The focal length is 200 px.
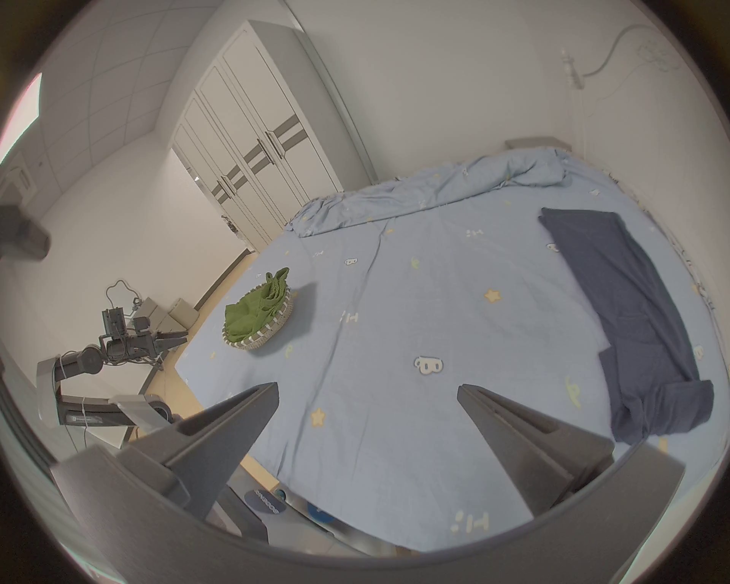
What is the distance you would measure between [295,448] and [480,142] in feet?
6.548

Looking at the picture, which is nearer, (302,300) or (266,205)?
(302,300)

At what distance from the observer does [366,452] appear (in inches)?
10.23

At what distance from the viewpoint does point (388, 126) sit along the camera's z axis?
4.299ft

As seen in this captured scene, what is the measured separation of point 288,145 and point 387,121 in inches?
32.11

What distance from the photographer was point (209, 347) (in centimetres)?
69.2

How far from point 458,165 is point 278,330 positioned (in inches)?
39.81

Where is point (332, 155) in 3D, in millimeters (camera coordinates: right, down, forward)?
(-230, -997, 1247)

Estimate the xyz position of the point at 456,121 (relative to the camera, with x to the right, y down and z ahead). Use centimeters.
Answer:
(70.2, -130.4, 111.4)

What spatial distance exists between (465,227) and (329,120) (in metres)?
1.429

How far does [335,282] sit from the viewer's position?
62.7 cm

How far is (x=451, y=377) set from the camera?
29.4cm

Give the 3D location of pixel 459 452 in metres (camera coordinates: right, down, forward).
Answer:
(0.135, 0.225, 0.212)

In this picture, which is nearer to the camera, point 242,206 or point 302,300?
point 302,300

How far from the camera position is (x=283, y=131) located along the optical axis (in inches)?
43.28

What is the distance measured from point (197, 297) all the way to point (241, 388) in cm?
341.0

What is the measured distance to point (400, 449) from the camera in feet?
0.806

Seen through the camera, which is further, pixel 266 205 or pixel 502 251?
pixel 266 205

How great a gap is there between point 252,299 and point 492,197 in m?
0.929

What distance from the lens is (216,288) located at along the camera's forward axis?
309.8 cm

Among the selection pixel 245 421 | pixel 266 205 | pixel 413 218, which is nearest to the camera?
pixel 245 421

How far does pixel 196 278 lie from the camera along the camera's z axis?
2.737 m

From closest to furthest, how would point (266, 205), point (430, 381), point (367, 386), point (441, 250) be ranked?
point (430, 381), point (367, 386), point (441, 250), point (266, 205)
